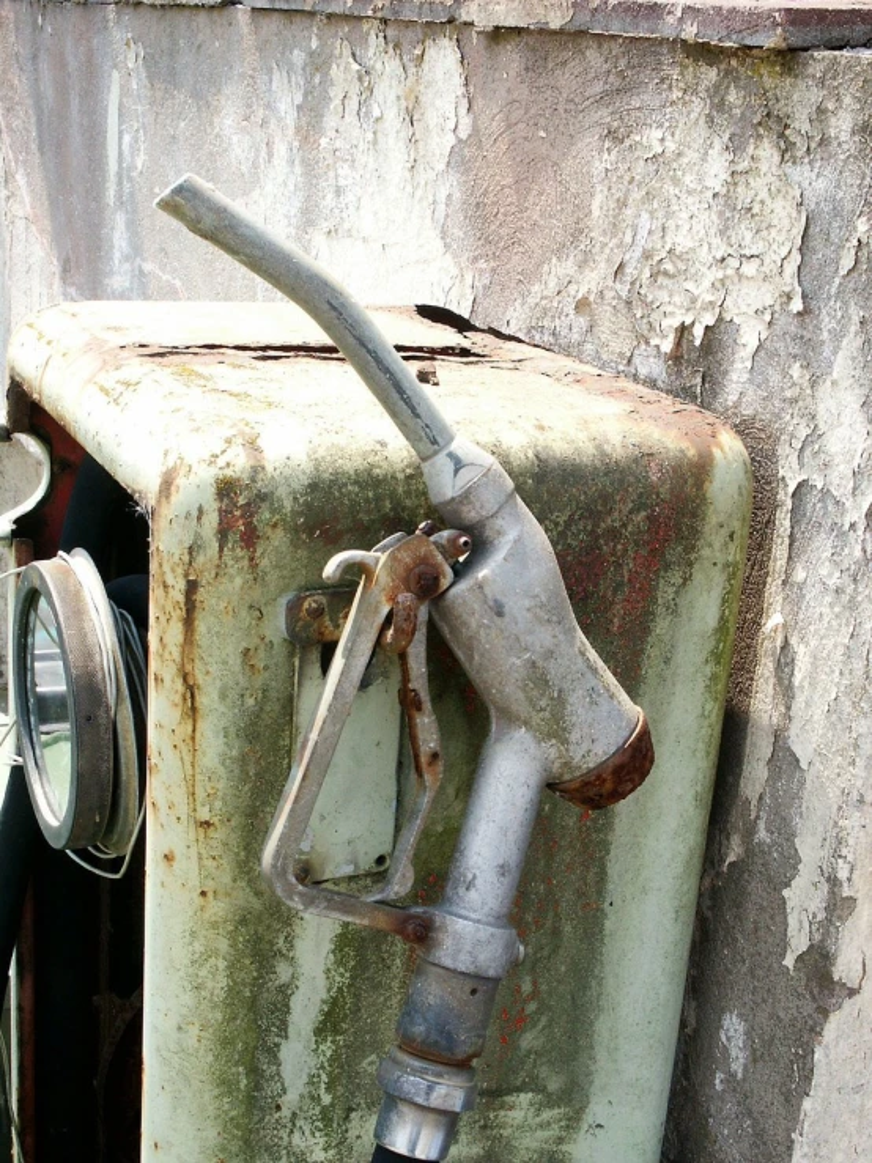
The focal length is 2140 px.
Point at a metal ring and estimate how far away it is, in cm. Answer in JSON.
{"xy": [76, 707], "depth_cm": 106.6}
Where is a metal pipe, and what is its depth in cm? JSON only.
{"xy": [315, 302], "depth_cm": 88.6}
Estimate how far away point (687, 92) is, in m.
1.107
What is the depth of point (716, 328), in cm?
110.2
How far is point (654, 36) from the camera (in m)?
1.116
